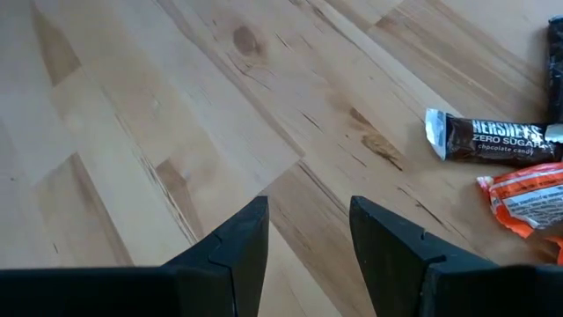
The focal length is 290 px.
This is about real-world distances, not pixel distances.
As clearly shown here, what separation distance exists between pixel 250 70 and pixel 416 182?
0.452 feet

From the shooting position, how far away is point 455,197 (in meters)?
0.162

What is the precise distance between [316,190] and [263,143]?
0.158 feet

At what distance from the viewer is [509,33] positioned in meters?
0.183

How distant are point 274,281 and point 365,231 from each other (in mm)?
97

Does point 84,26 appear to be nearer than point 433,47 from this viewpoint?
No

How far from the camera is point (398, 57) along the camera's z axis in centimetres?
19.2

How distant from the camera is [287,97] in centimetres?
19.9

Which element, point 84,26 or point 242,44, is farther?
point 84,26

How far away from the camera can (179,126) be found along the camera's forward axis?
20.9cm

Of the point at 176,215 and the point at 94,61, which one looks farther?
the point at 94,61

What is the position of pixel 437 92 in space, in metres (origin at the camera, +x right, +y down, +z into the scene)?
(0.095, -0.042, 0.181)

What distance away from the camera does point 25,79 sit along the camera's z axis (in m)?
0.253

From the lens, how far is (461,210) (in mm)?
159

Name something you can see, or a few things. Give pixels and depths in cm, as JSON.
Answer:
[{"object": "brown candy", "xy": [488, 140], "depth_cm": 15.6}]

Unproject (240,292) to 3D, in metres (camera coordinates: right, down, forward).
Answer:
(-0.011, 0.030, 0.064)

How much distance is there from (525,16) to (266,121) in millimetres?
182

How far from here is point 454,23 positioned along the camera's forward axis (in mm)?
192
